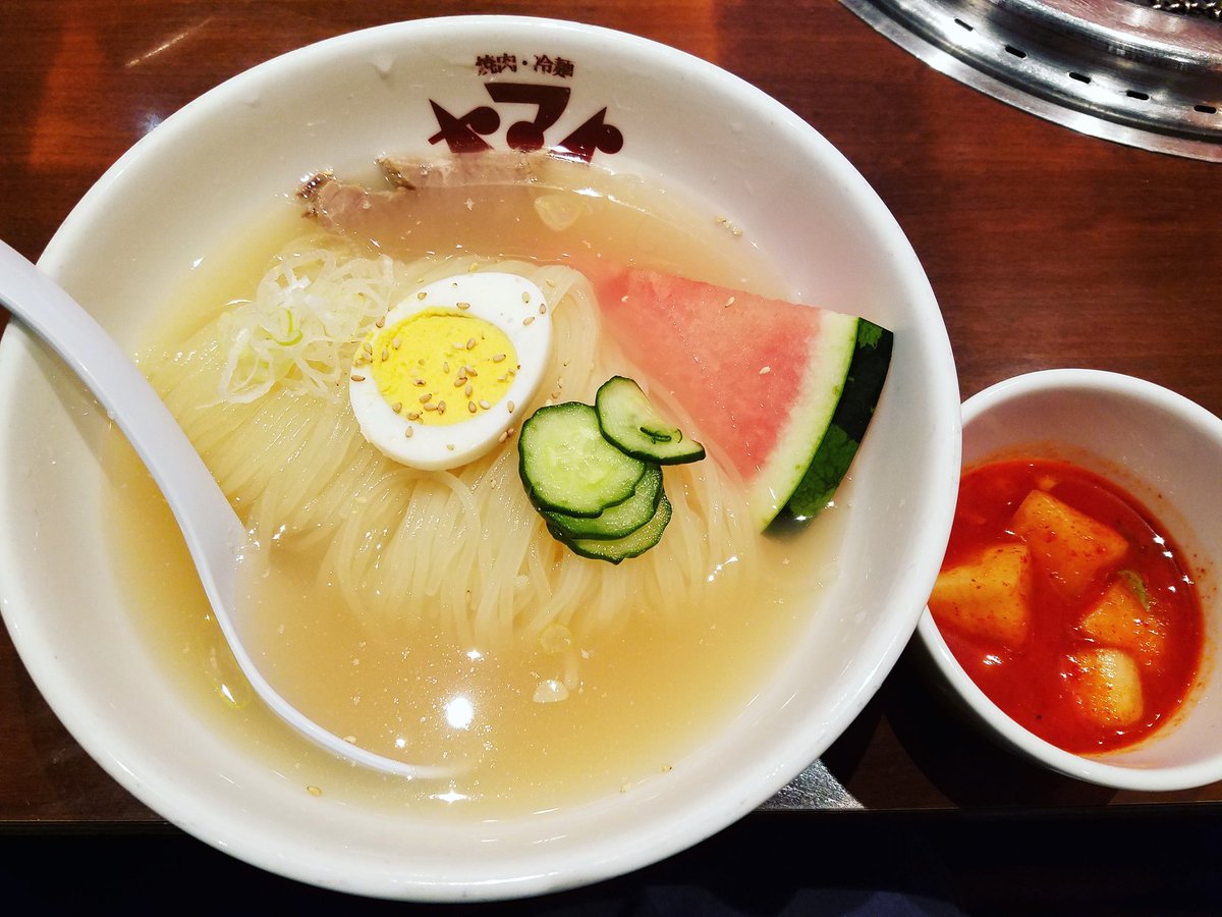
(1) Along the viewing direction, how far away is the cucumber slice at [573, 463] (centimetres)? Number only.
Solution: 21.9
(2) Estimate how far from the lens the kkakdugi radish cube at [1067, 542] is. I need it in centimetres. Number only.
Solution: 23.5
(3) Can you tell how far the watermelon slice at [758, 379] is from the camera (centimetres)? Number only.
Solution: 24.2
